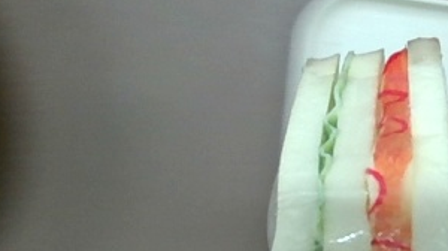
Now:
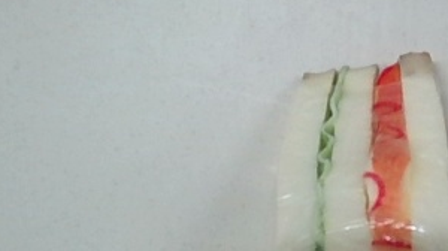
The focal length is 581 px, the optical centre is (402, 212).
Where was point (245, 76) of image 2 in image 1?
out of view
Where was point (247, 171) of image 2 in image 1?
out of view
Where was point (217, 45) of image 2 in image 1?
out of view
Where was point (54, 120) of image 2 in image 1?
hidden
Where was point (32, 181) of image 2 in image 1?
hidden
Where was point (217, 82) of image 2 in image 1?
out of view
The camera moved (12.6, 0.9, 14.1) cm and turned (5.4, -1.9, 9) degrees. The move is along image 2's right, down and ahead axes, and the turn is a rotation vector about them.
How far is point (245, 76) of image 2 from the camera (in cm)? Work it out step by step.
Same point in image 1: out of view, so can't triangulate
Depth by eye ≈ 20.8 cm
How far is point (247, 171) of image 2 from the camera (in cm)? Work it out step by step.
Same point in image 1: out of view, so can't triangulate
Depth by eye ≈ 21.1 cm
